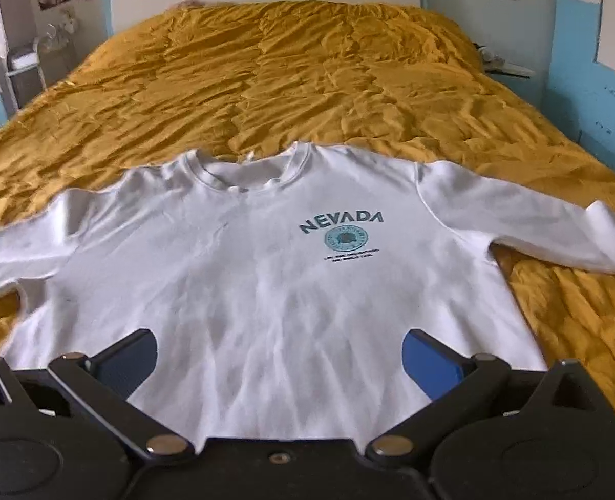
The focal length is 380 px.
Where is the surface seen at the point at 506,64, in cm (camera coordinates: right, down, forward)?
(92.2, -82.9, 142.1)

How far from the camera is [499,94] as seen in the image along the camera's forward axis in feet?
3.082

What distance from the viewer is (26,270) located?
36.8 centimetres

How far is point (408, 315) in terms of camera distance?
320 millimetres

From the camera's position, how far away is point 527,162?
1.823 feet

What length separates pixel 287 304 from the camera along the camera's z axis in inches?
13.30

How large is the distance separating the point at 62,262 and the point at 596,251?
2.076ft

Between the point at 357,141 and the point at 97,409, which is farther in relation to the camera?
the point at 357,141

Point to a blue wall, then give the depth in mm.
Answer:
(581, 77), 1409 mm

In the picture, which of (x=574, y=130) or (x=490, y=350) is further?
(x=574, y=130)

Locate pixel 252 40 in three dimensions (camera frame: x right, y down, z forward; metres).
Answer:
(-0.192, -0.768, 1.245)

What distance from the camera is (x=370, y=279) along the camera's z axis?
0.359 meters

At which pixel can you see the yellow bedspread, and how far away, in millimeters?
[304,84], 956 millimeters

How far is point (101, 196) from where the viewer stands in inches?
19.02

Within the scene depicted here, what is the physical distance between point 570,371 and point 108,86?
4.473ft

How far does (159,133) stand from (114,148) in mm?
102

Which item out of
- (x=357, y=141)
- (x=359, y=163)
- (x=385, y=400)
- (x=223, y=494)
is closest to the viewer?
(x=223, y=494)

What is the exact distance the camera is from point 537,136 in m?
0.667

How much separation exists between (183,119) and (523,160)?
699mm

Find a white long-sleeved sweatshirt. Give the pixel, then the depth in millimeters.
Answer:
[279,274], 371 millimeters
